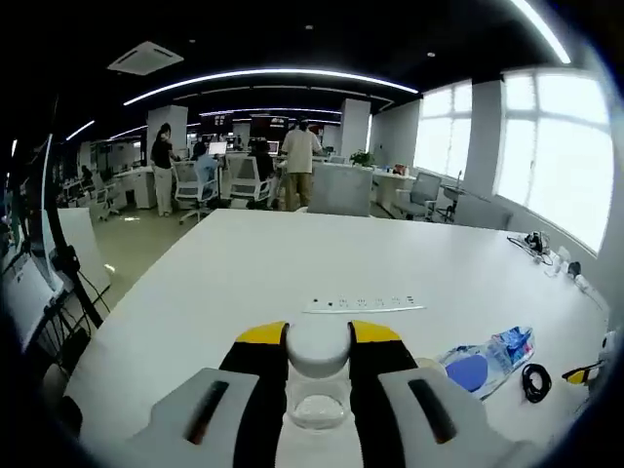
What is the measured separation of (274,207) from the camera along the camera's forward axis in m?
2.957

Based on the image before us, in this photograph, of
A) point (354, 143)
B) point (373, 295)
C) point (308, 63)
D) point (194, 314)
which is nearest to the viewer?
point (194, 314)

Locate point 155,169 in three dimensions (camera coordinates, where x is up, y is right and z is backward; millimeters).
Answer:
(976, -2560, -2361)

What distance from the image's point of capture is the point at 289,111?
523.4 cm

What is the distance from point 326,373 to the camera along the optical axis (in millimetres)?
89

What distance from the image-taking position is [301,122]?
94.42 inches

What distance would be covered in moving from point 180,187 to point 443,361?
10.114 ft

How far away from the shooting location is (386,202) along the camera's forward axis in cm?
374.7

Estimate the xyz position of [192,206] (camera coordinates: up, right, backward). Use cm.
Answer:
(42.3, -211.3, -296.4)

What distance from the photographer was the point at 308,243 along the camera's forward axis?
2.207 ft

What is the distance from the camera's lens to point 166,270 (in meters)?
0.442

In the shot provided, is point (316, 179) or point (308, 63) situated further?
point (308, 63)

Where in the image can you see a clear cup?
[318, 390]

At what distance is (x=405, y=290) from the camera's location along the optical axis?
473mm

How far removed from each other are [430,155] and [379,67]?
2.052m

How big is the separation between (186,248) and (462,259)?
96.7 cm

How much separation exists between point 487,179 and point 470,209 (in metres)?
1.459

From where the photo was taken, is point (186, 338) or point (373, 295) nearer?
point (186, 338)
